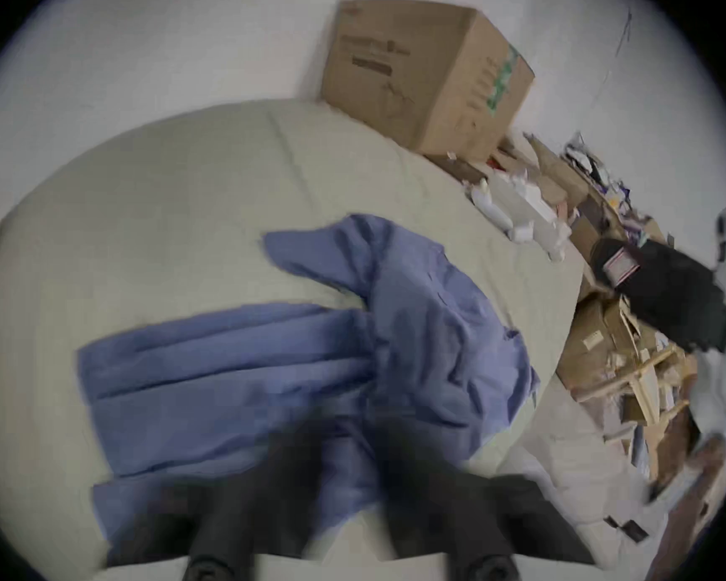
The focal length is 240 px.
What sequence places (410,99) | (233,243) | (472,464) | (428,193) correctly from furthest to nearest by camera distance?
(410,99)
(428,193)
(233,243)
(472,464)

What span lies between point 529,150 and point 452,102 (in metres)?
0.828

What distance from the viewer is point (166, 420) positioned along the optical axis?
4.90 inches

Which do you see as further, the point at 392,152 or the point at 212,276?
the point at 392,152

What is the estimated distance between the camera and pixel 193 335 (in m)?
0.179

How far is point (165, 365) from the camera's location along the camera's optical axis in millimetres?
151

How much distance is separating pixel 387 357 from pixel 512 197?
0.656 metres

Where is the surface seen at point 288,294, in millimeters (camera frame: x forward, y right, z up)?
(243, -78, -3)

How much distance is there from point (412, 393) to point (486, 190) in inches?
22.37

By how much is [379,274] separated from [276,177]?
264 millimetres

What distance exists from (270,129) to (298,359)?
575 millimetres

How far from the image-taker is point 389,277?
239 mm

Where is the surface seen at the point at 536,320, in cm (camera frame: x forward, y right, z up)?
(34.2, 30.1, -4.8)

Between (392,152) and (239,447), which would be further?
(392,152)

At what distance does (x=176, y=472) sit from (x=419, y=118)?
0.835m

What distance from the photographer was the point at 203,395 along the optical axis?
0.149 metres

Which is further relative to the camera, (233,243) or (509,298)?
(509,298)

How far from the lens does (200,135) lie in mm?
411

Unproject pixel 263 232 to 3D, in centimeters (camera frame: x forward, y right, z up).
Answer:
(28.1, -12.5, 7.5)

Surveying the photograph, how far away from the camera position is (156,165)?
0.313 metres

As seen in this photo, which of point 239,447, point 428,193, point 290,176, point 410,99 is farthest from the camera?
point 410,99

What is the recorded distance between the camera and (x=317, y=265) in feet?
0.873

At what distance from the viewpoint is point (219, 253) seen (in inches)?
9.68
